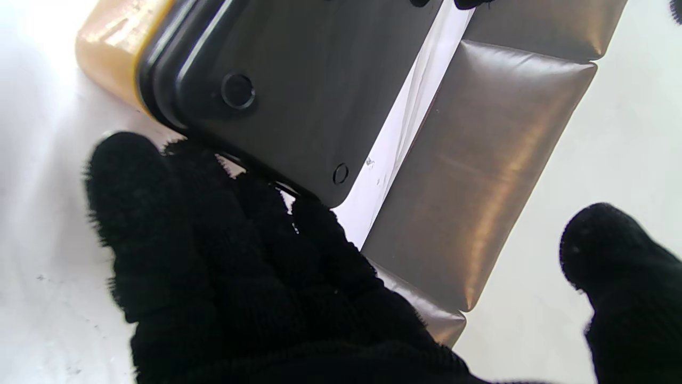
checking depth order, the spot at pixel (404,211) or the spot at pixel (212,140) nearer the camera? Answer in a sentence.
Comparing the spot at pixel (404,211) with the spot at pixel (212,140), the nearer to the camera is the spot at pixel (212,140).
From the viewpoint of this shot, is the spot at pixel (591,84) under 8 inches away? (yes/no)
no
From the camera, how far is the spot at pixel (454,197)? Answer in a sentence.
The distance from the camera to the spot at pixel (454,197) is 17 inches.
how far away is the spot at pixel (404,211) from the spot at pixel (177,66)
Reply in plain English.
Straight-line distance, the spot at pixel (177,66) to the spot at pixel (404,211): 16 inches.
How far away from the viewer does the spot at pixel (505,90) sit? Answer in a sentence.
The camera sees the spot at pixel (505,90) at a depth of 17 inches.
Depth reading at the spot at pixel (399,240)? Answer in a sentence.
From the viewpoint of this photo, the spot at pixel (399,240) is 18 inches away.
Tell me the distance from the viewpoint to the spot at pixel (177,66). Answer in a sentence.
From the viewpoint of this photo, the spot at pixel (177,66) is 3 inches away.
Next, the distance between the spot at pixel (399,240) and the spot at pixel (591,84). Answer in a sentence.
A string stretched from the spot at pixel (399,240) to the spot at pixel (591,84) would measure 13 inches.
